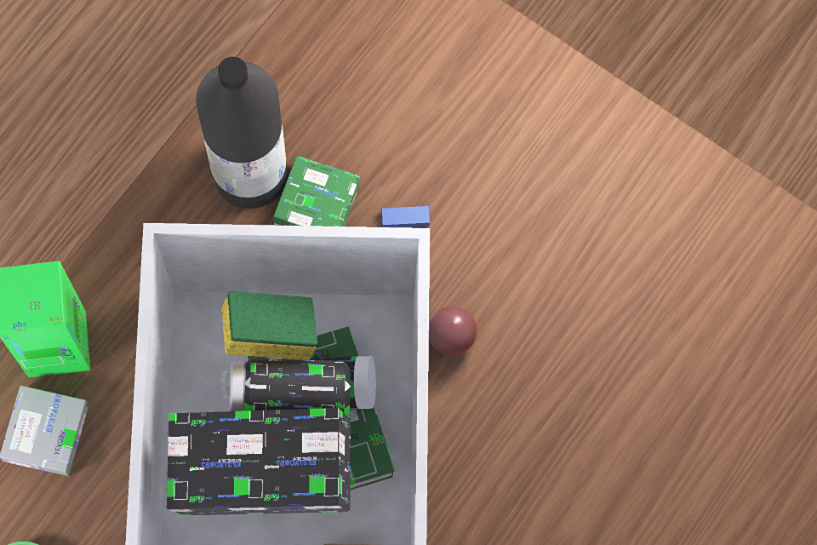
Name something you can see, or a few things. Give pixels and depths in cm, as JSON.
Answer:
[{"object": "jar", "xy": [288, 385], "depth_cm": 199.3}, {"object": "bottle", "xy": [242, 133], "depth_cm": 201.4}]

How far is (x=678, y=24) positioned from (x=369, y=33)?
3.144 feet

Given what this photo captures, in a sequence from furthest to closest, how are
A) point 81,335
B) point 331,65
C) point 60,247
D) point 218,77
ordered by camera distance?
point 60,247 → point 331,65 → point 81,335 → point 218,77

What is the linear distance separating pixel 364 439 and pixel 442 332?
0.148m

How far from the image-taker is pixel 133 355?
7.172 ft

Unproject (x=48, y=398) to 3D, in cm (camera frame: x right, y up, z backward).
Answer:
(-40.3, -14.1, -214.4)

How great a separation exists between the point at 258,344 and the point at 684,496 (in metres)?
0.524

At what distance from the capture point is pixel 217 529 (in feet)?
6.980

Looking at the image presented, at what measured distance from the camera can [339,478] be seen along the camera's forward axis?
1909 millimetres

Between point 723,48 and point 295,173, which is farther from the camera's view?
point 723,48

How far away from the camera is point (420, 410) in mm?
1949

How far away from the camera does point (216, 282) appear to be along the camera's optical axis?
85.36 inches

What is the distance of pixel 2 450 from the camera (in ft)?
6.973

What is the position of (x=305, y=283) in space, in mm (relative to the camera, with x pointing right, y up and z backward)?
(-117, -12, -2167)

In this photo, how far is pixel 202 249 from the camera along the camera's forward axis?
2.052 meters

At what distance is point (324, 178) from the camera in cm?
222.2

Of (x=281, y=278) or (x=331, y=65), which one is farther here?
(x=331, y=65)

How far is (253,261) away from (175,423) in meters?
0.232
